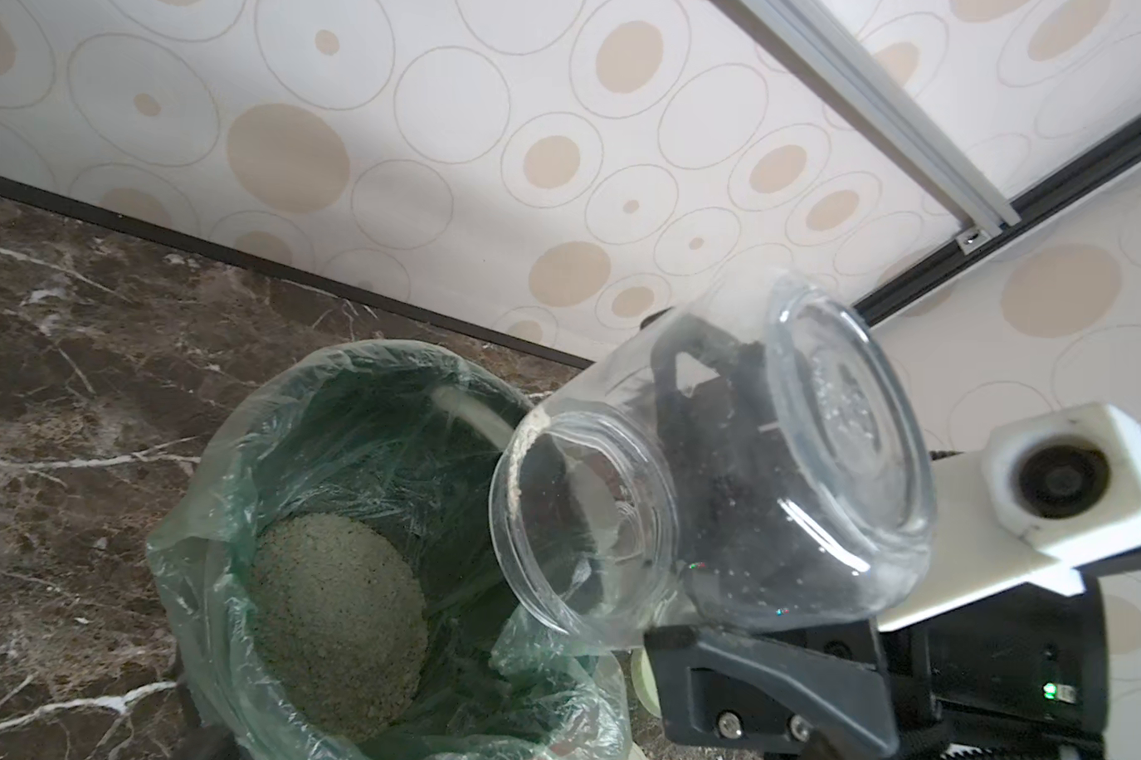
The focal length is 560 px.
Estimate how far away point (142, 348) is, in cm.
46.6
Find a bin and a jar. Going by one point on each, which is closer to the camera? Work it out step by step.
Bin: pixel (210, 547), depth ≈ 20.7 cm
Jar: pixel (713, 470), depth ≈ 11.7 cm
Depths: 11.7 < 20.7
Closer to the camera: jar
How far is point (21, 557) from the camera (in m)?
0.367
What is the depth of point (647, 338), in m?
0.140
